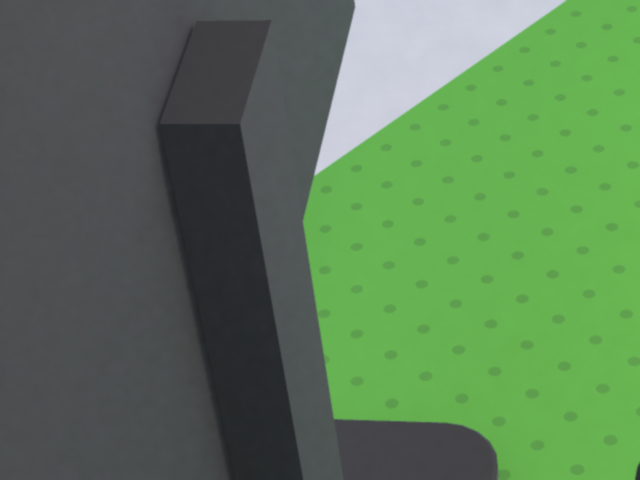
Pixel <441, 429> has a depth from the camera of 813 mm.
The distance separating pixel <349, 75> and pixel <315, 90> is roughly 1797 mm.
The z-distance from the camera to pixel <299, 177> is 768 mm.
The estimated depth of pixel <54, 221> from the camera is 464 mm.
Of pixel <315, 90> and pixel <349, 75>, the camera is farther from pixel <349, 75>.
